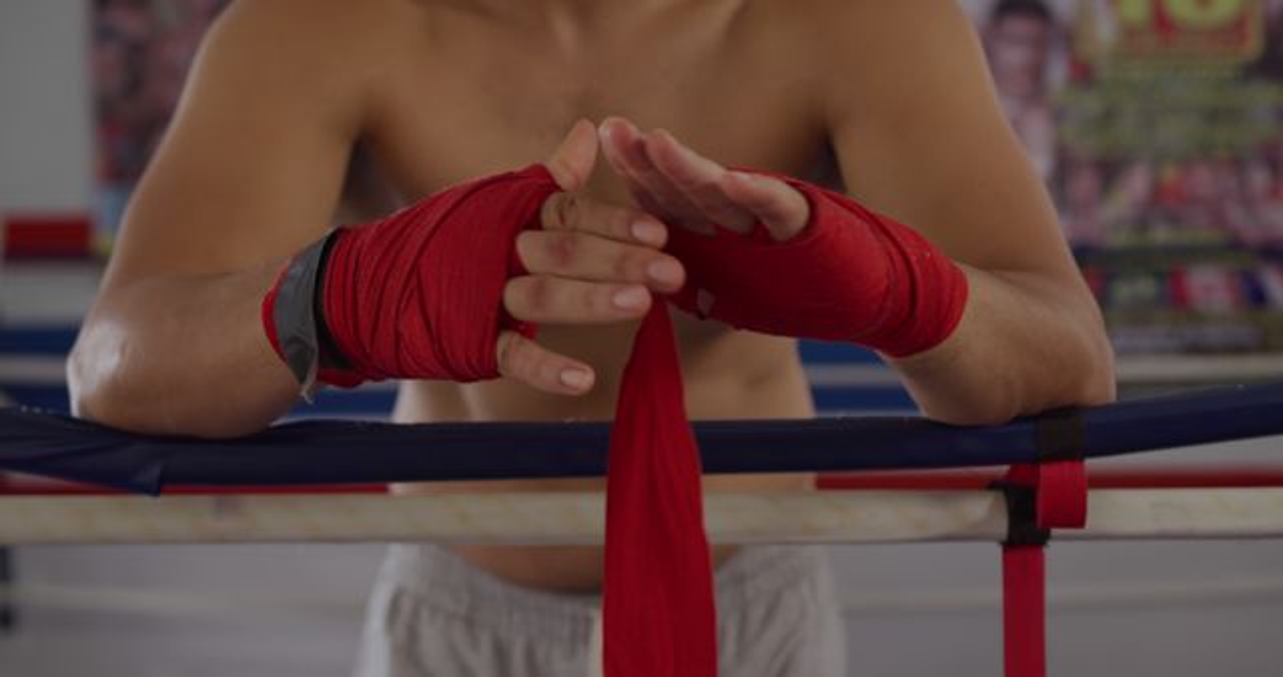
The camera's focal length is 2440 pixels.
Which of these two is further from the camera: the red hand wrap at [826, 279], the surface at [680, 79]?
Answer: surface at [680, 79]
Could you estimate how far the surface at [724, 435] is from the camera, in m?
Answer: 1.43
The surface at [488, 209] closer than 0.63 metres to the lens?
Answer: no
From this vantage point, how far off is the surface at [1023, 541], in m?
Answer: 1.46
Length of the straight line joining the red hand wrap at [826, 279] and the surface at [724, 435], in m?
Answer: 0.17
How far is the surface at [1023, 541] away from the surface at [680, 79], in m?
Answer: 0.47
